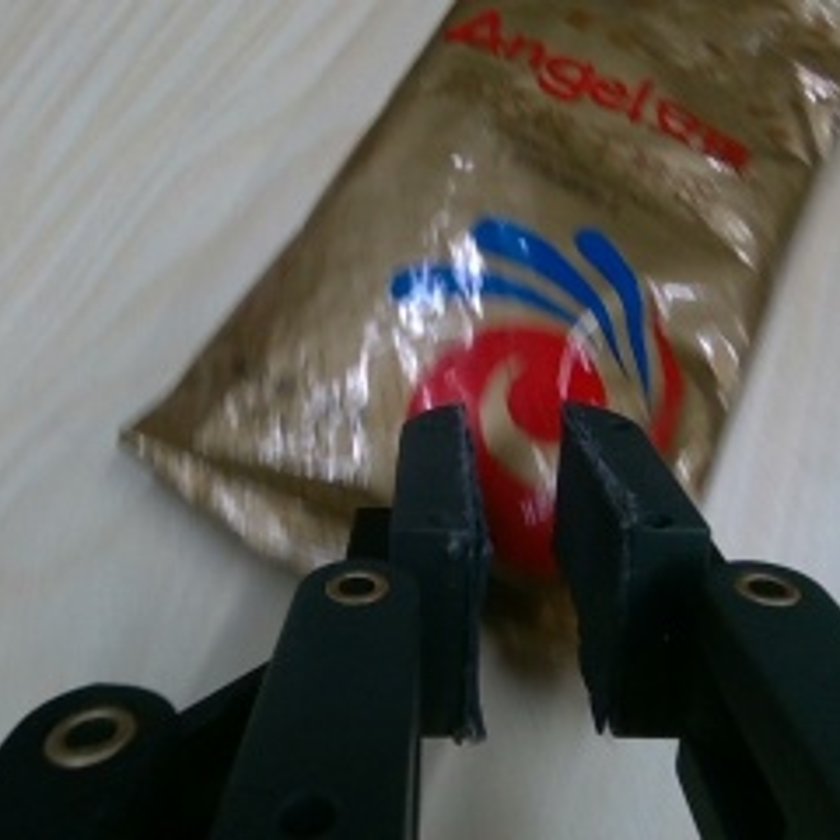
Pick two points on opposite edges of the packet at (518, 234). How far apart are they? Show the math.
Physical span ≈ 8.3 cm
Edges: (376, 125), (731, 398)
Apparent span = sqrt((731 - 376)^2 + (398 - 125)^2) = 448 px
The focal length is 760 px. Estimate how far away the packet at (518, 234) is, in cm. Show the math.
Depth = focal length * physical span / apparent span = 760 * 8.3 / 448 = 14.1 cm
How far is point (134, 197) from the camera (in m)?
0.160
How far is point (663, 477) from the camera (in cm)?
8.2
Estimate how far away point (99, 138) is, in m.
0.165
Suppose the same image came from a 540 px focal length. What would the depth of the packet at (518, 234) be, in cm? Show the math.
Depth = focal length * physical span / apparent span = 540 * 8.3 / 448 = 10.0 cm
